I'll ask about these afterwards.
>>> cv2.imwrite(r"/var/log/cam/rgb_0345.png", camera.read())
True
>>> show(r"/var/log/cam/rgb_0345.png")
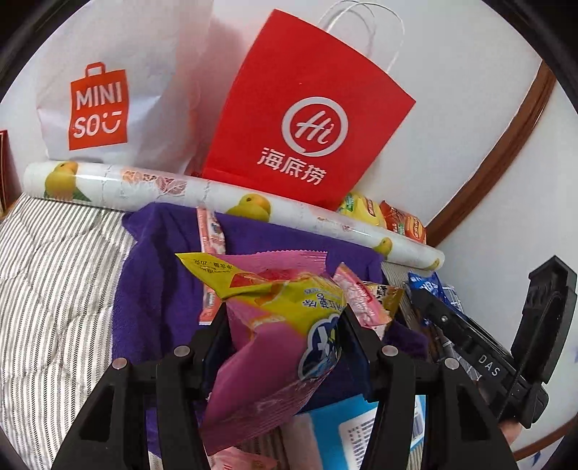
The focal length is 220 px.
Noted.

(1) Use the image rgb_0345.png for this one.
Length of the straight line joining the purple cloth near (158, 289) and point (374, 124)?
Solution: Approximately 315 millimetres.
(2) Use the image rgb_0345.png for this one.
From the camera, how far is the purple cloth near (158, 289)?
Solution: Around 164 millimetres.
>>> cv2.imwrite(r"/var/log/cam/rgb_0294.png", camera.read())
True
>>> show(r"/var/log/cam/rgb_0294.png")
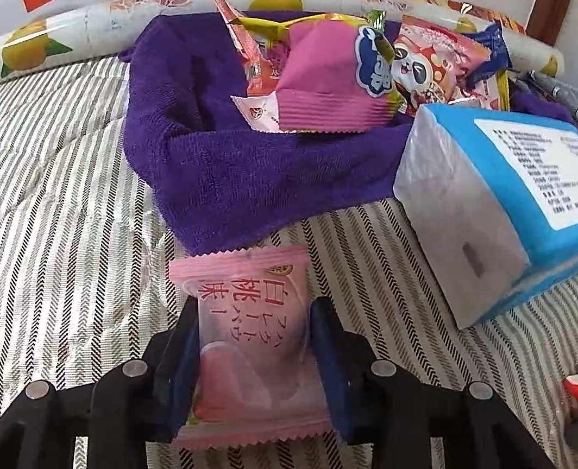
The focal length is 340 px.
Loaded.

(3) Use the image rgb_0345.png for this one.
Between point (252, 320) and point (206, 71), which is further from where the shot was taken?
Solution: Looks like point (206, 71).
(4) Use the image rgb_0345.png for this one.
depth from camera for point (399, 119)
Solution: About 243 millimetres.
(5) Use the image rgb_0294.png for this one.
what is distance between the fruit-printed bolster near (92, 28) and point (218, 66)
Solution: About 132 millimetres, straight-line.
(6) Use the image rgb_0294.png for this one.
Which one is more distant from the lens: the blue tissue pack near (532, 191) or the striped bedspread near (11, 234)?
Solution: Looks like the striped bedspread.
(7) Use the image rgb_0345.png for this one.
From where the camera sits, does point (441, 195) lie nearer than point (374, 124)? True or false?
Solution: False.
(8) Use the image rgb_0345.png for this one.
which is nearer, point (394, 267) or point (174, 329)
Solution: Looks like point (174, 329).
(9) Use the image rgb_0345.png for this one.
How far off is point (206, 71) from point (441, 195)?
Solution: It's about 672 millimetres.
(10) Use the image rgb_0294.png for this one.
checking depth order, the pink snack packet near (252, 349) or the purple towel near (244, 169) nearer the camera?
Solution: That's the pink snack packet.
